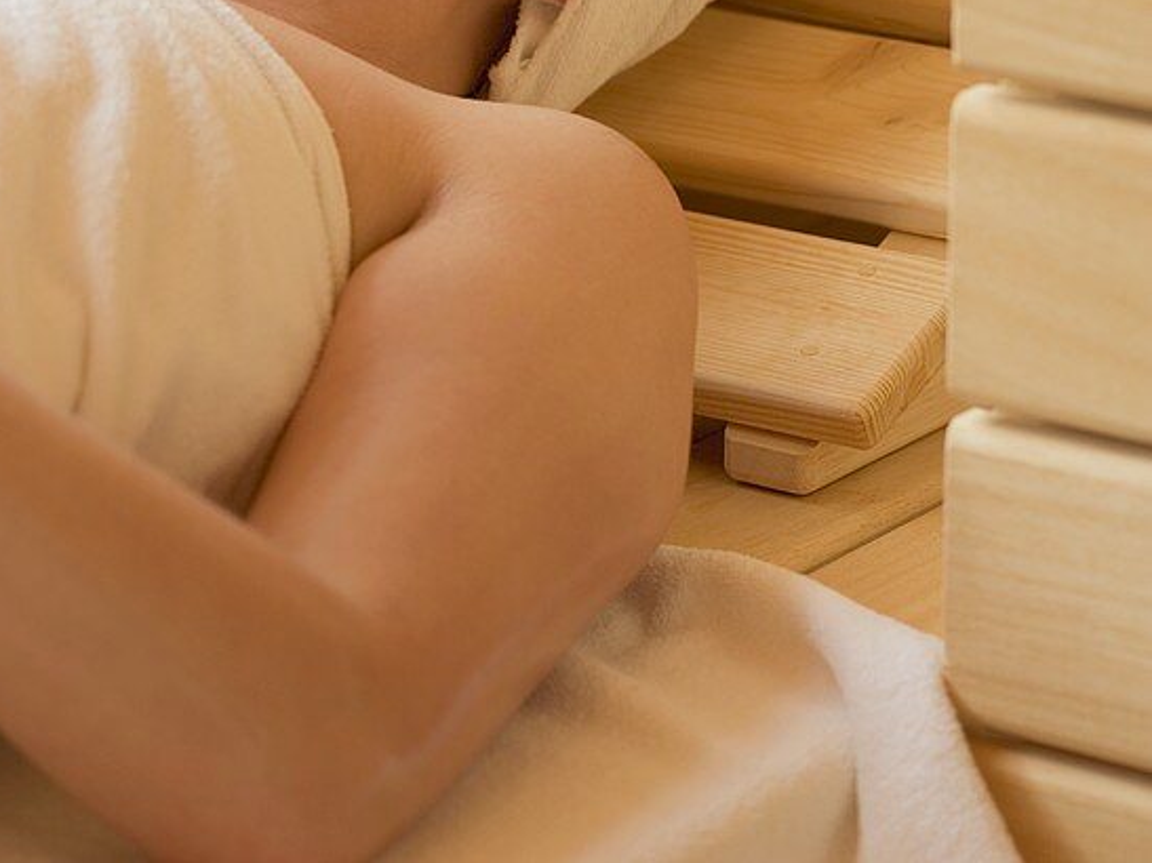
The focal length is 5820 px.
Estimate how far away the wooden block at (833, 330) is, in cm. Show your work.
Edge pixels: (695, 330), (946, 330)
Real size ≈ 7.4 cm
Size in the image = 946 − 695 = 251 px
Depth = focal length × real size ÷ size in the image = 5820 × 7.4 ÷ 251 = 171.6 cm
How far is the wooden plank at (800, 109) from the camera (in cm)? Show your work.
Edge pixels: (586, 106), (945, 170)
Real size ≈ 11.8 cm
Size in the image = √((945 − 586)² + (170 − 106)²) = 365 px
Depth = focal length × real size ÷ size in the image = 5820 × 11.8 ÷ 365 = 188.2 cm
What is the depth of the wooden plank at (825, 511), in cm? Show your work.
Edge pixels: (673, 525), (941, 499)
Real size ≈ 7.7 cm
Size in the image = √((941 − 673)² + (525 − 499)²) = 269 px
Depth = focal length × real size ÷ size in the image = 5820 × 7.7 ÷ 269 = 166.6 cm
